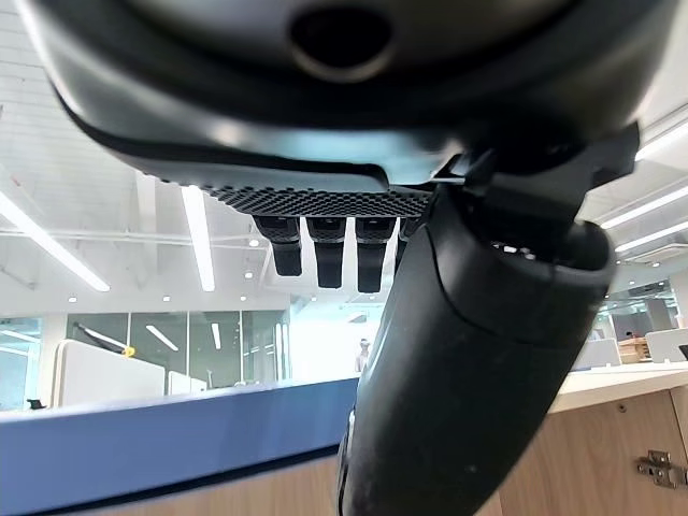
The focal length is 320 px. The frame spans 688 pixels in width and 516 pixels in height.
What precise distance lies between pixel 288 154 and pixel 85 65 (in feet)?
0.10

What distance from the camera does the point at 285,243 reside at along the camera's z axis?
145 millimetres

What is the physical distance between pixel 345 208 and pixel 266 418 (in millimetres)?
110

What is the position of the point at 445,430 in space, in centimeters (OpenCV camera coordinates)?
(1.8, 3.3, 6.7)

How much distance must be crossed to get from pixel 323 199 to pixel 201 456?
122mm

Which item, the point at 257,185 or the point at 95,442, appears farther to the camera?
the point at 95,442

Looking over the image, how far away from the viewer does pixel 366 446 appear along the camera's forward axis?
0.08 meters

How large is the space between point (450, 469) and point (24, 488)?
0.15m

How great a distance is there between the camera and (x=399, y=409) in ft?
0.23

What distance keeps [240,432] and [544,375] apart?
129 millimetres

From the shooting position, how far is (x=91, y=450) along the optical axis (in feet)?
0.40

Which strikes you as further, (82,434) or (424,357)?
(82,434)

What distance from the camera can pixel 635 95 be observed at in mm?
47

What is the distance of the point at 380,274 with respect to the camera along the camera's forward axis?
0.17m

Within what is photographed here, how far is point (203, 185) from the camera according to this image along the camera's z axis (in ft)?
0.22

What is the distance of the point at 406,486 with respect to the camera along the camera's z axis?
7.3 cm

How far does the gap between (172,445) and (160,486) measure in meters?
0.01

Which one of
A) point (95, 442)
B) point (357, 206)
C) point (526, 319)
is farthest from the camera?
point (95, 442)

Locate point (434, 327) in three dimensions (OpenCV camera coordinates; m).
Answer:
(0.014, 0.011, 0.063)

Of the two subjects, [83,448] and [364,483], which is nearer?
[364,483]

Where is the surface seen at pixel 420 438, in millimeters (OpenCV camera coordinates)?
(13, 35, 69)

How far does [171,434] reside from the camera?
0.435ft

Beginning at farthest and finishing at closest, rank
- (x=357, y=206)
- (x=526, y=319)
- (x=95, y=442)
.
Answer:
(x=95, y=442)
(x=357, y=206)
(x=526, y=319)
